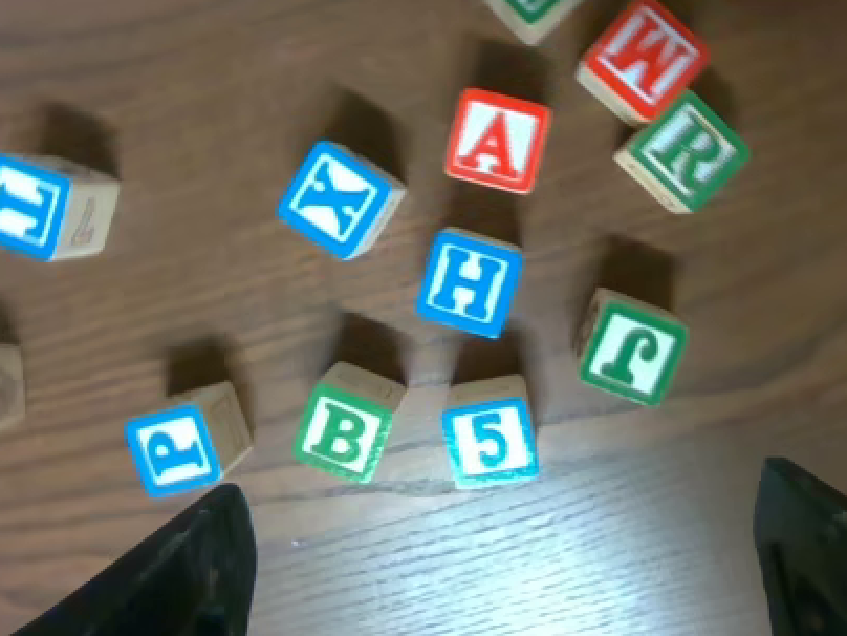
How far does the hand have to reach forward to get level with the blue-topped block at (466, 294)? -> 5.4 in
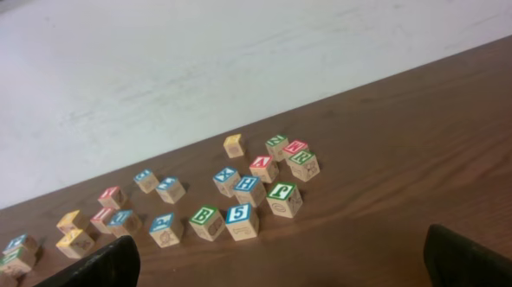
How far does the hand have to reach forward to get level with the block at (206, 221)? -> 8.1 in
